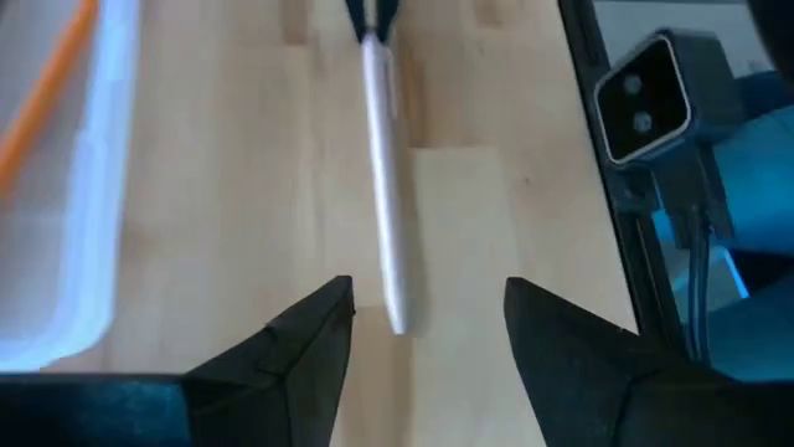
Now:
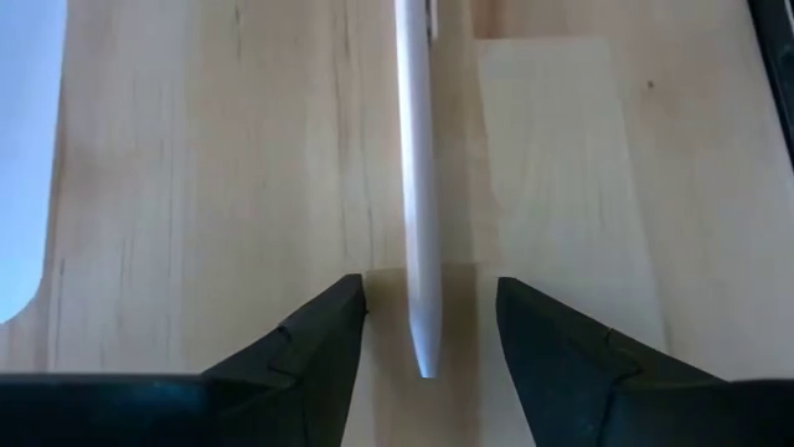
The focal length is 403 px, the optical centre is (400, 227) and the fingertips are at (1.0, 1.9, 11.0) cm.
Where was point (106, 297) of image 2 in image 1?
[153, 330]
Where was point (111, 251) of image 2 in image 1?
[156, 297]
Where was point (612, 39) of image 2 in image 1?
[500, 150]
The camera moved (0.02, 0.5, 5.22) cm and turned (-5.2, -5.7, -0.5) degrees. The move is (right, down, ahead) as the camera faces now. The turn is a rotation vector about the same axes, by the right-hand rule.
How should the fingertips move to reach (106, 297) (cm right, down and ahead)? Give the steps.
Match in image 1: (153, 330)
Lens distortion: small
Corrected for the turn = (153, 330) rotated by (5.2, 5.7, 0.5) degrees = (208, 286)
Disparity in x = 208 - 106 = 102 px
Pixels from centre = 208 - 400 = -192 px
Depth = (focal length × move right - pixels from centre × move ahead) / disparity = (403 × 0.02 - (-192) × 5.22) / 102 = (8.06 - (-1002.24)) / 102 = 1010.3 / 102 = 9.9 cm
Right of the camera = (x - centre x) × depth / focal length = (106 - 400) × 9.9 / 403 = -7.2 cm
Down from the camera = (y - centre y) × depth / focal length = (297 - 227) × 9.9 / 403 = 1.7 cm
From the fingertips = (right, down, depth) - fingertips = (-7.2, 1.7, 9.9) - (1.0, 1.9, 11.0) = (-8.2, -0.2, -1.1) cm
Between the fingers? no
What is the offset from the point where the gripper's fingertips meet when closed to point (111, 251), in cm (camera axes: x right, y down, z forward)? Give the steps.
Match in image 1: (156, 297)
Lens distortion: small
Corrected for the turn = (156, 297) rotated by (5.2, 5.7, 0.5) degrees = (210, 255)
Disparity in x = 210 - 111 = 99 px
Pixels from centre = 210 - 400 = -190 px
Depth = (focal length × move right - pixels from centre × move ahead) / disparity = (403 × 0.02 - (-190) × 5.22) / 99 = (8.06 - (-991.8)) / 99 = 999.86 / 99 = 10.1 cm
Right of the camera = (x - centre x) × depth / focal length = (111 - 400) × 10.1 / 403 = -7.2 cm
Down from the camera = (y - centre y) × depth / focal length = (251 - 227) × 10.1 / 403 = 0.6 cm
From the fingertips = (right, down, depth) - fingertips = (-7.2, 0.6, 10.1) - (1.0, 1.9, 11.0) = (-8.2, -1.3, -0.9) cm
Between the fingers? no
